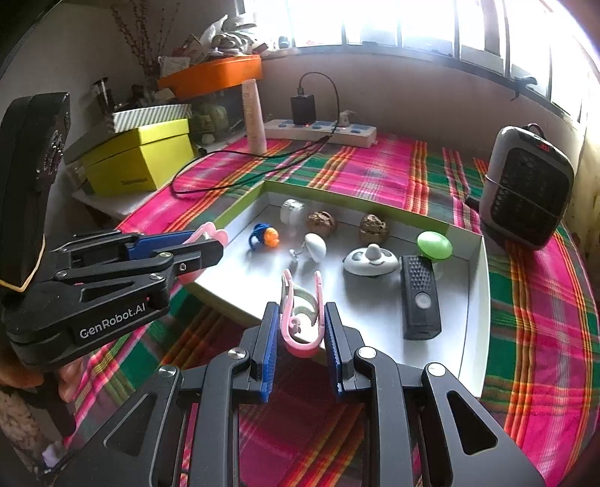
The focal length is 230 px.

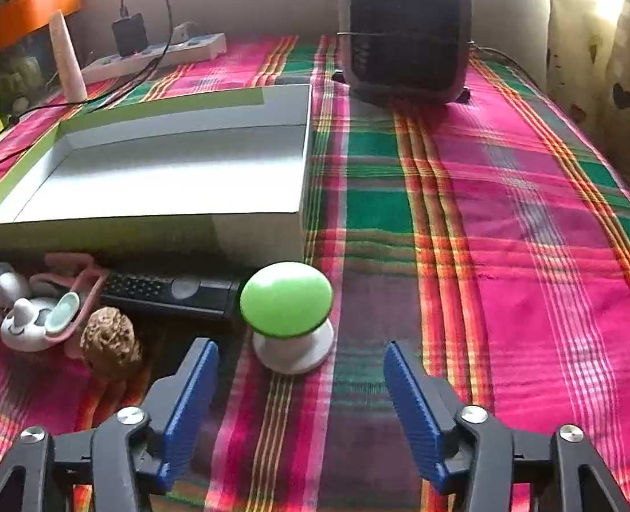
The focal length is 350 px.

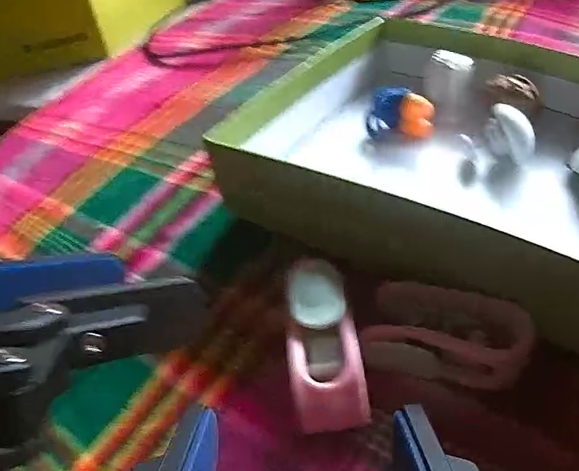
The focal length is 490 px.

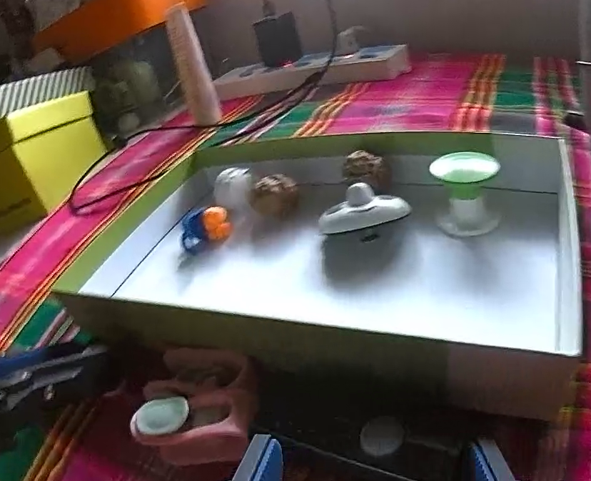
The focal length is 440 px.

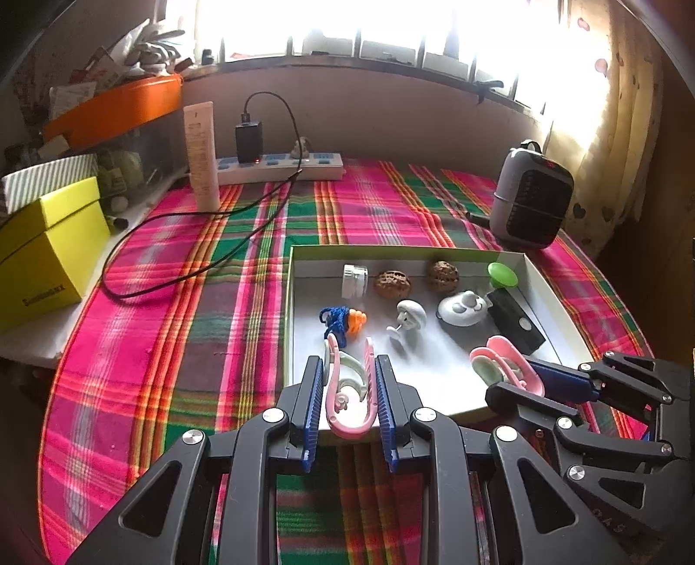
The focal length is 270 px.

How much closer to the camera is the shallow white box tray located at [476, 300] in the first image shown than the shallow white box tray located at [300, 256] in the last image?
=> 76 millimeters
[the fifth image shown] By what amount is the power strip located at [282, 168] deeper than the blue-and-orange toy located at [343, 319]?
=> 188 millimeters
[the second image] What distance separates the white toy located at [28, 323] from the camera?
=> 125 millimeters
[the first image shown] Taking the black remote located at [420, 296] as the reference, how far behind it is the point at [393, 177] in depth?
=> 154 millimeters
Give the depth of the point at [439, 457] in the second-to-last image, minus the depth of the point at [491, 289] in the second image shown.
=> -55 millimeters
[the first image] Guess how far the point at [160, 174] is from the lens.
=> 366 millimeters
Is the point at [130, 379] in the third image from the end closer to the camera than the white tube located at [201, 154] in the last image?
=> Yes
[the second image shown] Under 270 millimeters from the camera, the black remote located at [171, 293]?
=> Yes
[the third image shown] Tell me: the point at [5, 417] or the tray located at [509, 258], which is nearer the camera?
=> The point at [5, 417]
